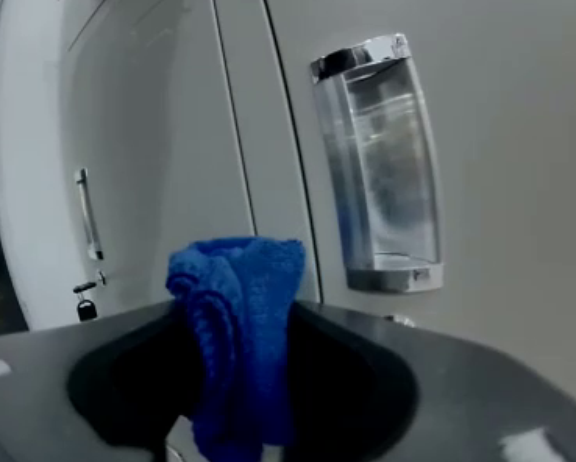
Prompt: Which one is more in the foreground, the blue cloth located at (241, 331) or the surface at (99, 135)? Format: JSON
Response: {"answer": "blue cloth located at (241, 331)"}

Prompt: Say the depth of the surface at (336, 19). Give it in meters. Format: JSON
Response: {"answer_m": 0.079}

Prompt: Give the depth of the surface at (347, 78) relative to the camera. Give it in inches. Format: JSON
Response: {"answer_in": 3.4}

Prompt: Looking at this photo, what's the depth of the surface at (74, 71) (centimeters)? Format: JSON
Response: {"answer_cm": 17.4}

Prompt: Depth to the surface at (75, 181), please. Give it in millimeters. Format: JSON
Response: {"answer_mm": 213}

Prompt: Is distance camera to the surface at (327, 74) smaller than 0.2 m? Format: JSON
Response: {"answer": true}

